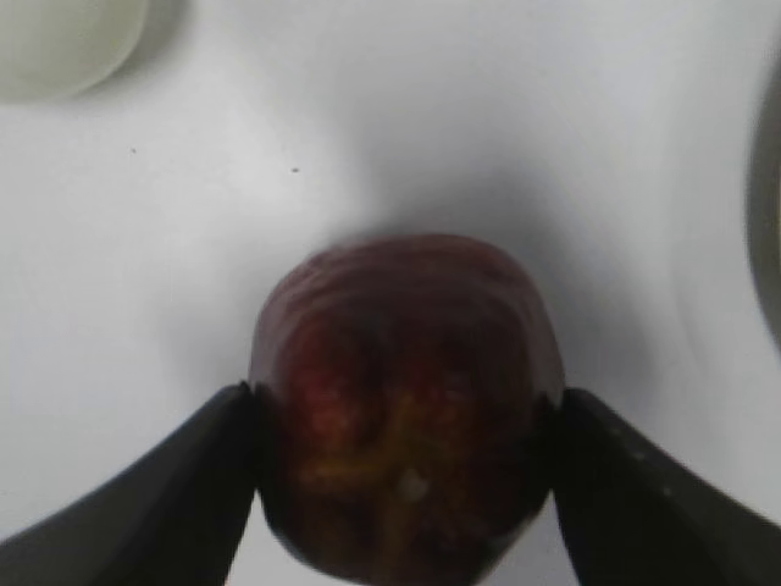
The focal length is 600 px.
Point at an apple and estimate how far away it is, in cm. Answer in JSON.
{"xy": [408, 372], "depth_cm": 9.5}
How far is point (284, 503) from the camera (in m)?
0.101
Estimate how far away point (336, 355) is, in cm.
9.7
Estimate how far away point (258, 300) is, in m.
0.162
